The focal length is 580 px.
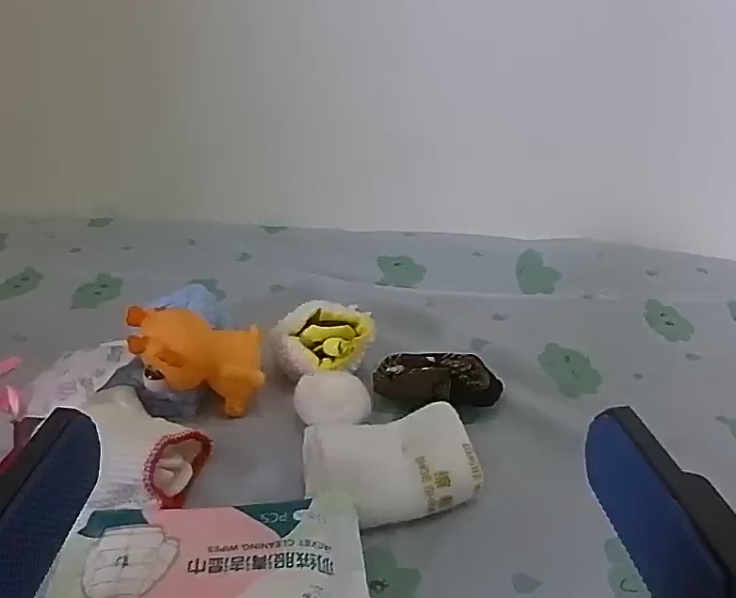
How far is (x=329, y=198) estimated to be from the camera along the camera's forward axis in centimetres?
58.5

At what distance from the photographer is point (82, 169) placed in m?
0.60

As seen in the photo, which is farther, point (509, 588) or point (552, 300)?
point (552, 300)

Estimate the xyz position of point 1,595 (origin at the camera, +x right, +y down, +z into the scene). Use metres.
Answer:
(-0.051, 0.044, 0.063)

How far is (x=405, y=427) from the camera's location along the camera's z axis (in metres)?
0.29

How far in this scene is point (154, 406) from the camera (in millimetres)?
314

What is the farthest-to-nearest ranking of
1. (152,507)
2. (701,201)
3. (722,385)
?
(701,201) > (722,385) > (152,507)

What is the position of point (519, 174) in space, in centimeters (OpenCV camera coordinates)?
(14.9, -12.0, 54.9)

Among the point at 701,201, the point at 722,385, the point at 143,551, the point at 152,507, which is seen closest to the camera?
the point at 143,551

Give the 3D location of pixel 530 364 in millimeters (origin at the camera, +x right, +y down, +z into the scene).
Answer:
(109, 46, 381)

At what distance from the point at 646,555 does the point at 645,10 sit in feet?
1.76

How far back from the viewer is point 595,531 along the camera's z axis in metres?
0.25

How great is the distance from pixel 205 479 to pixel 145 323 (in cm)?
9.3

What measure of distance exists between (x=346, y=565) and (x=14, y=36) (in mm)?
662

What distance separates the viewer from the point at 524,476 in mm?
286

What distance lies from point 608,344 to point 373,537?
24.4 cm

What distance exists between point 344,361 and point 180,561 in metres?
0.17

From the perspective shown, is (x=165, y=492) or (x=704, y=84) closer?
(x=165, y=492)

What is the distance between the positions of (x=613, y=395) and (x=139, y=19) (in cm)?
55.5

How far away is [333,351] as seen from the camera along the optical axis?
34.3 cm

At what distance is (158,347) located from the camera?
29.0 cm

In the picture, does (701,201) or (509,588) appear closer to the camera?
(509,588)

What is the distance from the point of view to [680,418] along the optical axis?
0.32m
